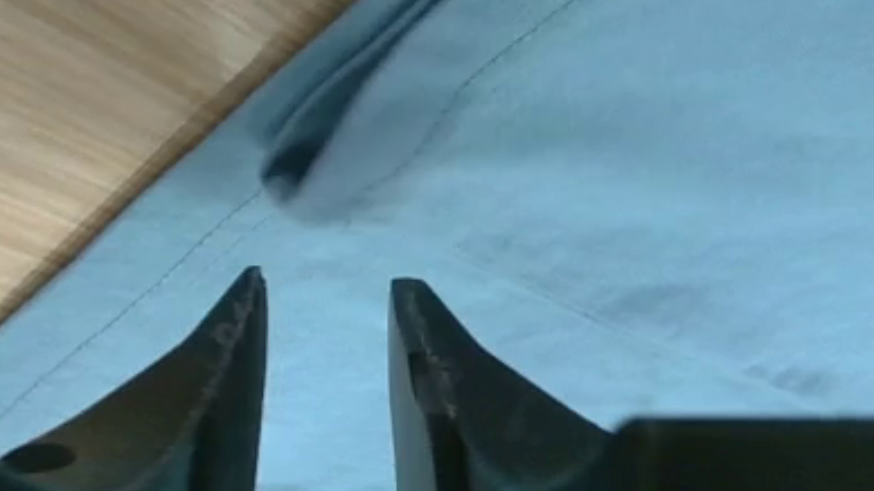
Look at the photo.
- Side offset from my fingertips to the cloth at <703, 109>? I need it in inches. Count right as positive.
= 2.8
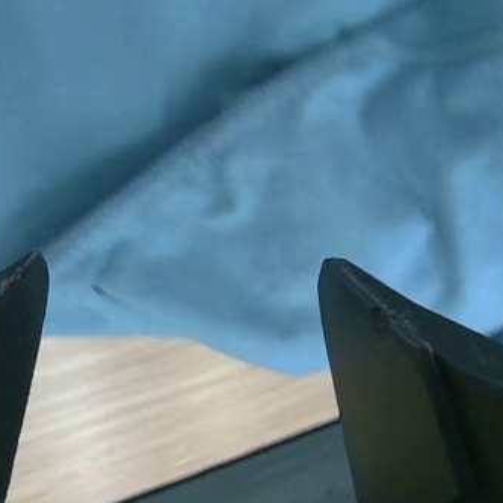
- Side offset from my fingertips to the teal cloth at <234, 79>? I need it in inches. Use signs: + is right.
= 0.7
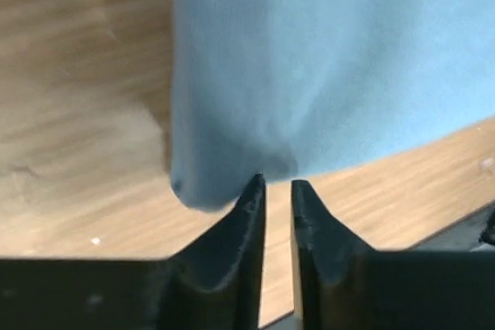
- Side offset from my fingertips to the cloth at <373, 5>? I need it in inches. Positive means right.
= 1.0
